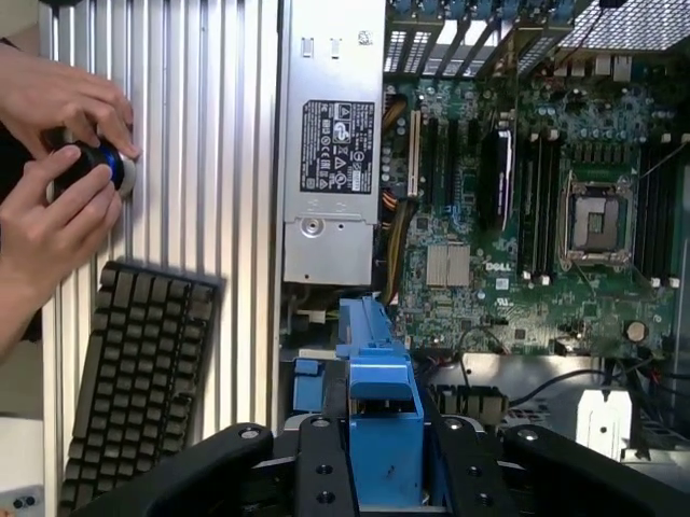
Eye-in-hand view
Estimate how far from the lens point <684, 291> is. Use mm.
approx. 440 millimeters
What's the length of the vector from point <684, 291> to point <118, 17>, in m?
approx. 0.676 meters
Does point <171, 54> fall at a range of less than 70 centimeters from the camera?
yes
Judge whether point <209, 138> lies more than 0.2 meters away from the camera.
yes
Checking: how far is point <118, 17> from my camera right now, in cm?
approx. 46.1 centimeters
